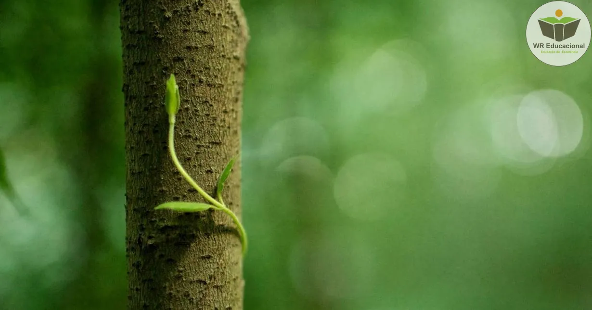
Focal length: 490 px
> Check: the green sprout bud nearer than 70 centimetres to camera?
Yes.
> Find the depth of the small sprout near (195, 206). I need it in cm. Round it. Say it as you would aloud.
Twenty-eight centimetres.
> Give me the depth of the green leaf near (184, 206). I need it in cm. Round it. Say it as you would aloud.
Twenty-eight centimetres.
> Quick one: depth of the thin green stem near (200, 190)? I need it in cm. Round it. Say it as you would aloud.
Twenty-nine centimetres.
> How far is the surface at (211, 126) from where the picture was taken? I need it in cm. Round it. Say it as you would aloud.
Thirty-one centimetres.
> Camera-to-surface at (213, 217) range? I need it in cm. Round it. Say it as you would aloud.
Thirty centimetres.
